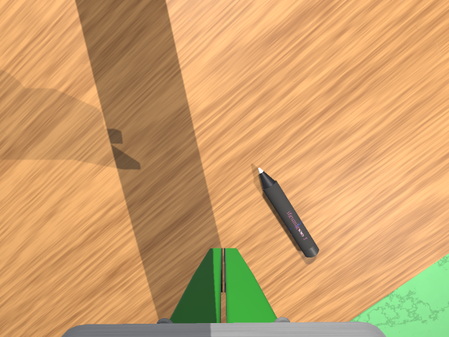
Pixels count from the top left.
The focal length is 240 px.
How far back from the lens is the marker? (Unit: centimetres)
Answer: 22.3
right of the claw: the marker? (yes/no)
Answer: Yes.
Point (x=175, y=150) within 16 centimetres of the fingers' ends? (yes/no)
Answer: Yes.
